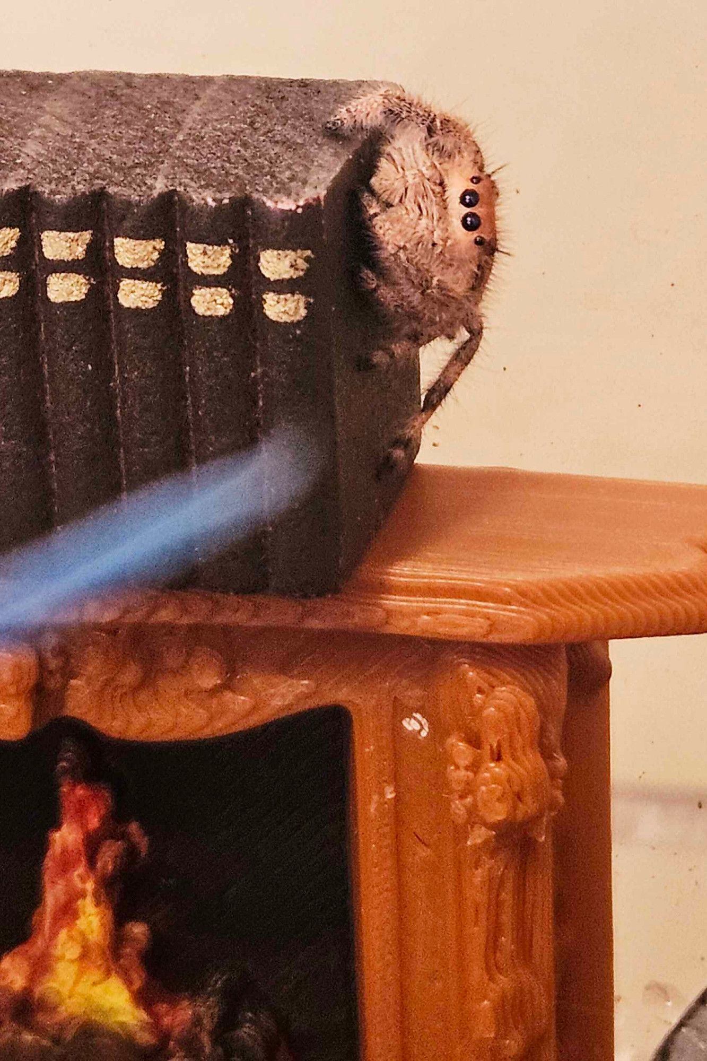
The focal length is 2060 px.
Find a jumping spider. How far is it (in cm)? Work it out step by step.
Pixel: (425, 234)
Opposite edges: (409, 460), (412, 97)
Size in the image = √((412 − 409)² + (460 − 97)²) = 363 px
Actual size ≈ 1.2 cm
Distance = focal length × actual size / size in the image = 2060 × 1.2 / 363 = 6.8 cm
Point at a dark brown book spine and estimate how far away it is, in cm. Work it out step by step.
Pixel: (296, 387)
Opposite edges: (284, 209), (312, 594)
Size in the image = √((312 − 284)² + (594 − 209)²) = 386 px
Actual size ≈ 1.2 cm
Distance = focal length × actual size / size in the image = 2060 × 1.2 / 386 = 6.4 cm
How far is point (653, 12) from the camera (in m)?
0.092
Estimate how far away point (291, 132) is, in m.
0.065
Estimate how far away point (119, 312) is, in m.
0.064
